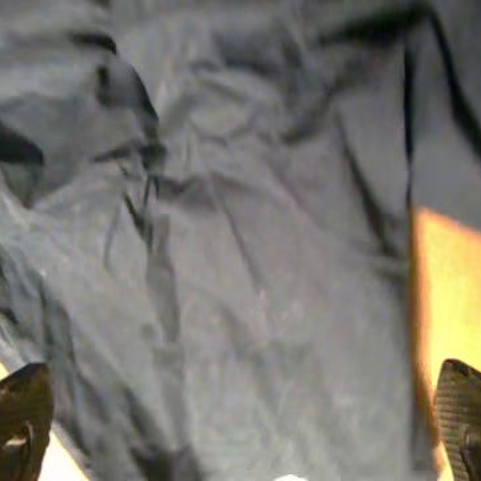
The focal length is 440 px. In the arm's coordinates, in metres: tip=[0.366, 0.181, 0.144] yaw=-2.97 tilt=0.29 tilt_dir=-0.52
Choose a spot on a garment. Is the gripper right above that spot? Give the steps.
Garment: at (154, 165)
Spot straight below the gripper: (305, 236)
Offset right in the image ≈ -0.089 m
Offset up in the image ≈ 0.038 m
Image right, in the arm's axes = (cos(yaw), sin(yaw)) = (cos(-2.97), sin(-2.97)) = (-0.985, -0.171)
Image up, in the arm's axes = (-sin(yaw), cos(yaw)) = (0.171, -0.985)
Move = offset right × image right + offset up × image up = -0.089 × (-0.985, -0.171) + 0.038 × (0.171, -0.985) = (0.094, -0.022) m
New position = tip + move = (0.366, 0.181) + (0.094, -0.022) = (0.460, 0.159) m
Distance to move = √(0.094² + (-0.022)²) = 0.097 m
Lined up (within 0.02 m)? 0.097 ≥ 0.02, so no
